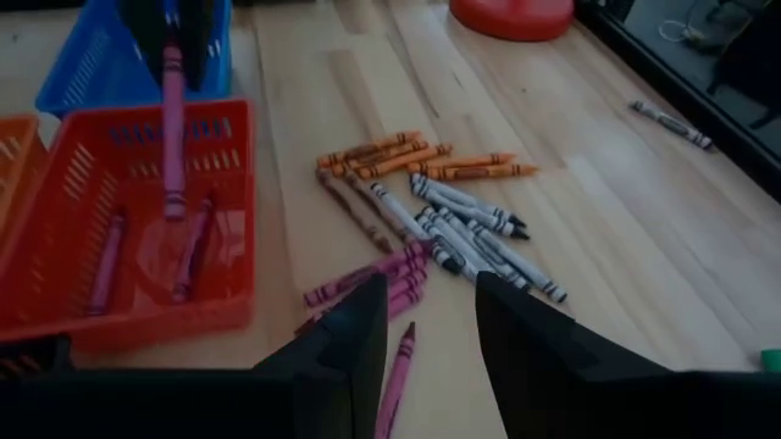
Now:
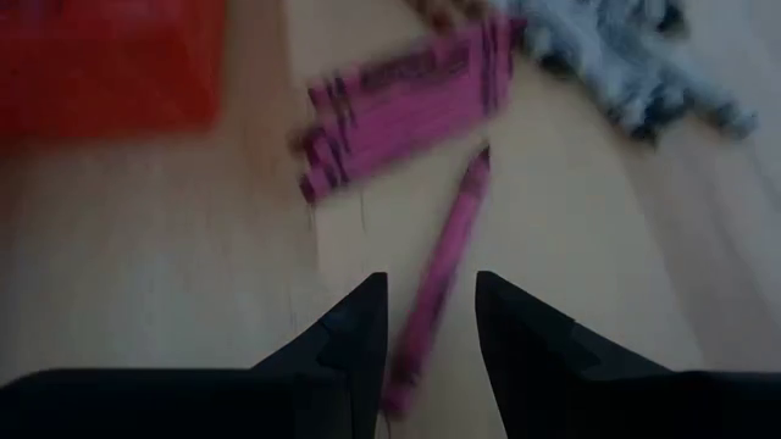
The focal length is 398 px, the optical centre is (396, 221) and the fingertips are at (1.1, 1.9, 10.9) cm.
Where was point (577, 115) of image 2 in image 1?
[466, 297]
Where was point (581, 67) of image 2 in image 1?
[465, 267]
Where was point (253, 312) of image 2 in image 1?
out of view
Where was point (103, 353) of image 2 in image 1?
out of view
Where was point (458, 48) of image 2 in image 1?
[393, 262]
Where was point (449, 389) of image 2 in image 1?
out of view
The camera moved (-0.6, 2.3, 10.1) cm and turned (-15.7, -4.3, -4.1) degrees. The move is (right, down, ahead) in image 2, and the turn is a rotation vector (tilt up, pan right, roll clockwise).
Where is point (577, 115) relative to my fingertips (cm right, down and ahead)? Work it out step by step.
Same point in image 1: (466, 297)
Lens distortion: small
Without the rotation = (466, 297) rotated by (15.7, 4.3, 4.1) degrees = (494, 193)
Parallax in x = 494 - 577 = -83 px
Pixels from centre = 494 - 396 = 98 px
Depth = (focal length * move right - pixels from centre * move ahead) / parallax = (398 * (-0.6) - 98 * 10.1) / (-83) = (-238.8 - 989.8) / (-83) = -1228.6 / (-83) = 14.8 cm
Right of the camera = (x - centre x) * depth / focal length = (577 - 396) * 14.8 / 398 = 6.7 cm
Down from the camera = (y - centre y) * depth / focal length = (115 - 221) * 14.8 / 398 = -3.9 cm
From the fingertips = (right, down, depth) - fingertips = (6.7, -3.9, 14.8) - (1.1, 1.9, 10.9) = (5.6, -5.8, 3.9) cm
If I closed now, would that point be between the fingertips? no
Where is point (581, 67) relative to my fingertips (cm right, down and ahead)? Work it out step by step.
Same point in image 1: (465, 267)
Lens distortion: small
Without the rotation = (465, 267) rotated by (15.7, 4.3, 4.1) degrees = (497, 163)
Parallax in y = 163 - 67 = 96 px
Pixels from centre = 163 - 221 = -58 px
Depth = (focal length * move down - pixels from centre * move ahead) / parallax = (398 * 2.3 - (-58) * 10.1) / 96 = (915.4 - (-585.8)) / 96 = 1501.2 / 96 = 15.6 cm
Right of the camera = (x - centre x) * depth / focal length = (581 - 396) * 15.6 / 398 = 7.3 cm
Down from the camera = (y - centre y) * depth / focal length = (67 - 221) * 15.6 / 398 = -6.0 cm
From the fingertips = (right, down, depth) - fingertips = (7.3, -6.0, 15.6) - (1.1, 1.9, 10.9) = (6.2, -7.9, 4.7) cm
If I closed now, would that point be between the fingertips? no
